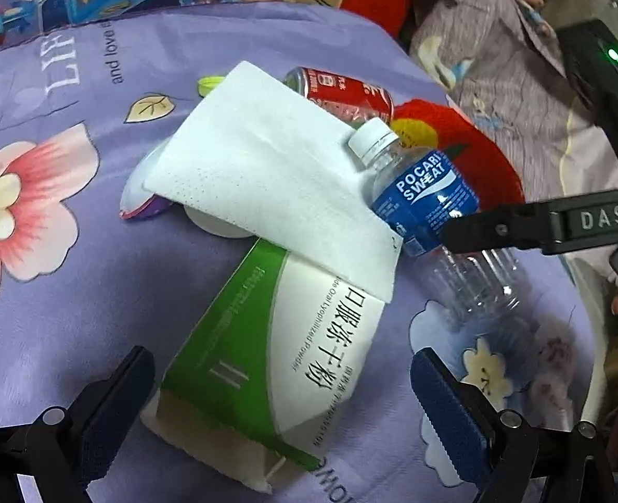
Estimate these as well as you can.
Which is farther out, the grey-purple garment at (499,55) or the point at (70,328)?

The grey-purple garment at (499,55)

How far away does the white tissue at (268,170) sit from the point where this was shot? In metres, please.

0.158 m

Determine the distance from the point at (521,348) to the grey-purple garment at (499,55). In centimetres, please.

68.0 cm

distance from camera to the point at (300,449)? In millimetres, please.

107 mm

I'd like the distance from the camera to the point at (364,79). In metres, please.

0.357 m

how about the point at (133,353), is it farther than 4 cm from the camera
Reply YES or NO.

YES

